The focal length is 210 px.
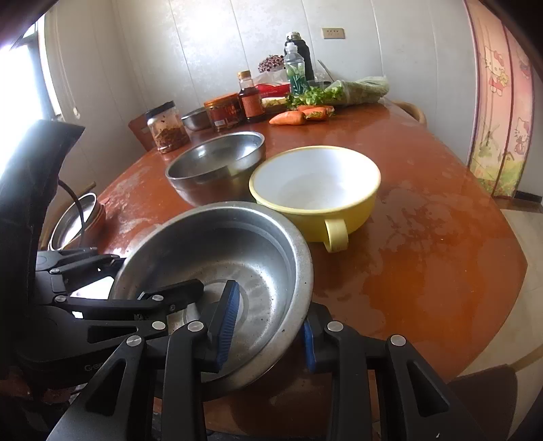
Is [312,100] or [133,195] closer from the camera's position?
[133,195]

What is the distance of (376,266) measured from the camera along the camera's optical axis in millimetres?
146

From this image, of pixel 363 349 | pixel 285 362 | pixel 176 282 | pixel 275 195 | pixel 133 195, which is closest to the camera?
pixel 363 349

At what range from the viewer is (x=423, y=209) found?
6.89 inches

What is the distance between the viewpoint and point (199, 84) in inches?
42.61

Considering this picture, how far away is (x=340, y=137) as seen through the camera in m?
0.338

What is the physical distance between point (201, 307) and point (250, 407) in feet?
0.271

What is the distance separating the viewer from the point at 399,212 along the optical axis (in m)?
0.180

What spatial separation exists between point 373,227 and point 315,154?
0.097m

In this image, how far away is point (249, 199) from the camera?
22.1 cm

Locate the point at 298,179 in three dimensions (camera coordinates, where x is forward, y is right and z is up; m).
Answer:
(0.215, 0.032, 0.055)

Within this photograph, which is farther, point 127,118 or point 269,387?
point 127,118

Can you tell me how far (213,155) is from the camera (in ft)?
0.845

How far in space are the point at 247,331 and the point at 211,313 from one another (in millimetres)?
49

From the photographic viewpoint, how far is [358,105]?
50.9 centimetres

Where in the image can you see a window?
[24,78]

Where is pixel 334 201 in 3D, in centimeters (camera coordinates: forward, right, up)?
(20.2, 6.7, 3.0)

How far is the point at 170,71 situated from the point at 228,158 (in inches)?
55.43
